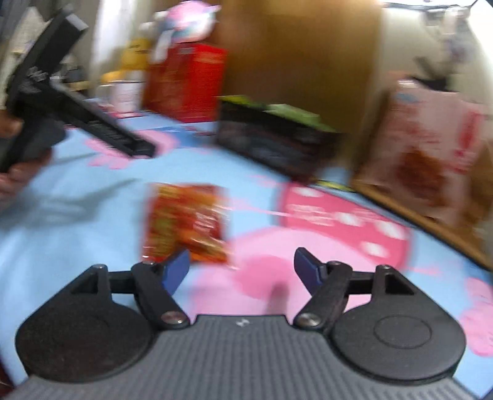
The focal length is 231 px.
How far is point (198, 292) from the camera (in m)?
0.142
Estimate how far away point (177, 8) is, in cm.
41.1
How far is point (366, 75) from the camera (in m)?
0.365
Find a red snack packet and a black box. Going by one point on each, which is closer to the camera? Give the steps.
Red snack packet: at (185, 221), depth ≈ 15.7 cm
Black box: at (277, 144), depth ≈ 33.1 cm
Compare the depths: 15.7 < 33.1
Answer: red snack packet
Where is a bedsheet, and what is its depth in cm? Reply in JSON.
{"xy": [77, 221], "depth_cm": 16.8}
